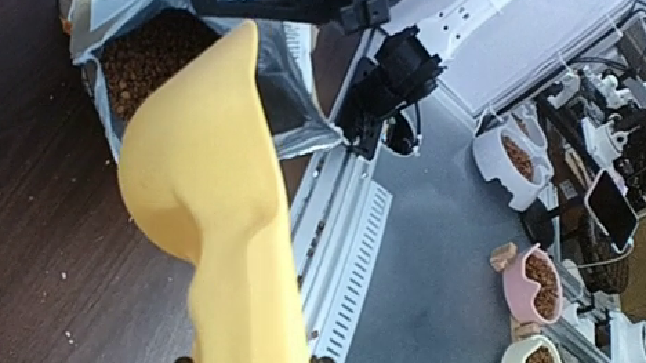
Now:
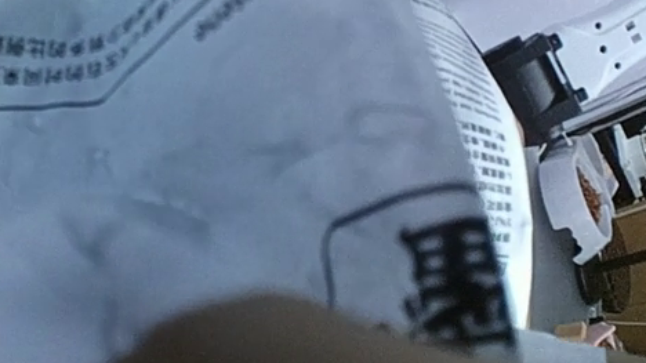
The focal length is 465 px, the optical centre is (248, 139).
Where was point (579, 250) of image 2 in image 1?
[511, 196]
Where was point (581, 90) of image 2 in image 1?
[436, 55]
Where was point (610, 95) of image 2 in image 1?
[524, 78]
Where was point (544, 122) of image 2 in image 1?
[419, 83]
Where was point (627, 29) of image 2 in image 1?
[461, 15]
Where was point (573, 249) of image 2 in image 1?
[507, 196]
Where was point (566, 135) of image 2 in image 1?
[496, 113]
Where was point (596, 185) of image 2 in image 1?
[527, 147]
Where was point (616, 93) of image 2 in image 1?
[527, 75]
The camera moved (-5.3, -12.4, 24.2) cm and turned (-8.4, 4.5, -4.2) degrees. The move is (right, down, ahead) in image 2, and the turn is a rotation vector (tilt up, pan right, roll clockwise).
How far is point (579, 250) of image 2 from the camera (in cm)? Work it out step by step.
In image 1: (511, 196)
Lens distortion: too large to triangulate
Estimated depth ≈ 50.8 cm
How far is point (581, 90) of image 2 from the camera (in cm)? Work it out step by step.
In image 1: (436, 55)
Lens distortion: too large to triangulate
Estimated depth ≈ 29.4 cm
